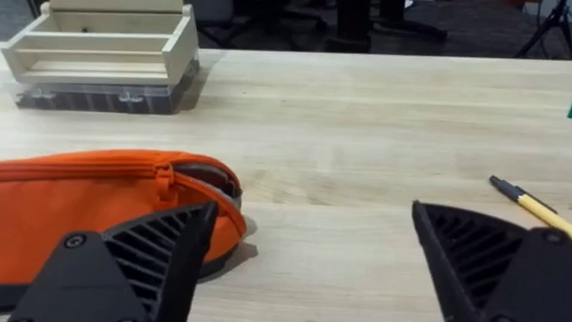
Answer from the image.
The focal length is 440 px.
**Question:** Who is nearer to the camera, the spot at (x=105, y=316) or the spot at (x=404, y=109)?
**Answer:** The spot at (x=105, y=316).

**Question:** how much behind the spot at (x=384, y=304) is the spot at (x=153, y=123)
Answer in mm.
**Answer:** About 192 millimetres.

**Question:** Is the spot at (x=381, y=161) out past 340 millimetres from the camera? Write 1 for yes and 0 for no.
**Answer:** 1

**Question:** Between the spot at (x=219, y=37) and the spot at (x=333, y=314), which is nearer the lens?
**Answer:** The spot at (x=333, y=314).

